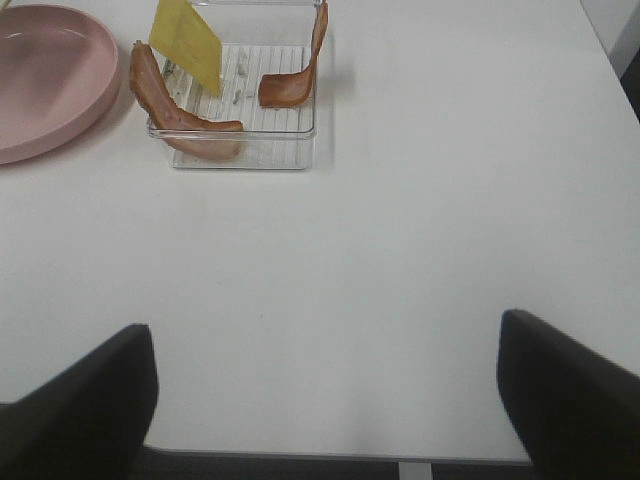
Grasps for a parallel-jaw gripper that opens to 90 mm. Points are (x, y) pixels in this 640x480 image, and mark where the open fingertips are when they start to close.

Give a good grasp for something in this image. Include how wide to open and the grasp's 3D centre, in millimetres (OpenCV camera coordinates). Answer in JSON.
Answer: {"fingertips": [[121, 95], [207, 100]], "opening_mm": 67, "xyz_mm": [-121, -96, 393]}

